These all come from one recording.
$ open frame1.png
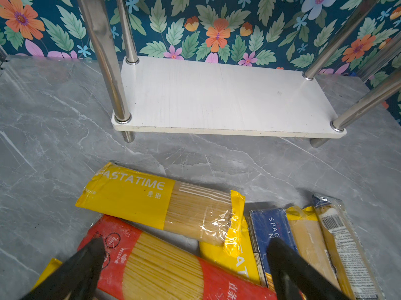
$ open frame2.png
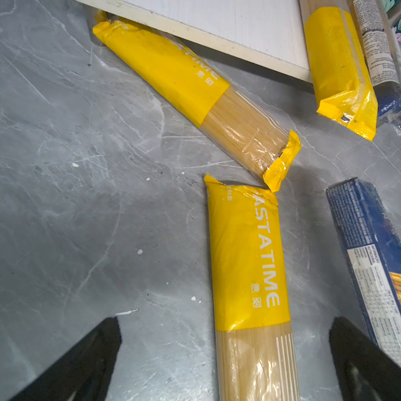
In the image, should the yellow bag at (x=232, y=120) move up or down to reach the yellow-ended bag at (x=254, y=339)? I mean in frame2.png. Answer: down
